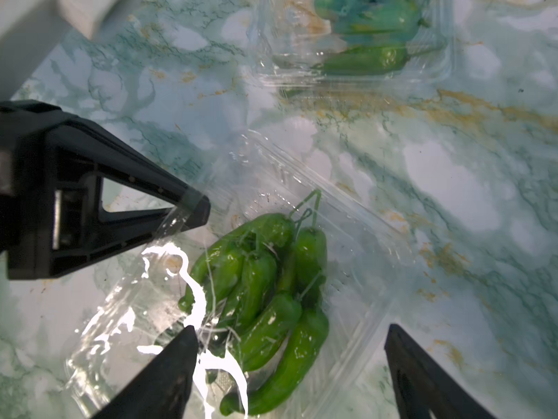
- How far forward is the container at pixel (254, 182), measured from the fingertips along where the gripper points? No need to be exact.
- 5 inches
- left/right + up/down from the gripper axis to the container at pixel (254, 182)
No need to be exact.
- 1 inch left, 1 inch up
- With 1 inch more along my pointing direction, would I still be short of the curved pepper at pixel (310, 332)? (Y/N)
- Y
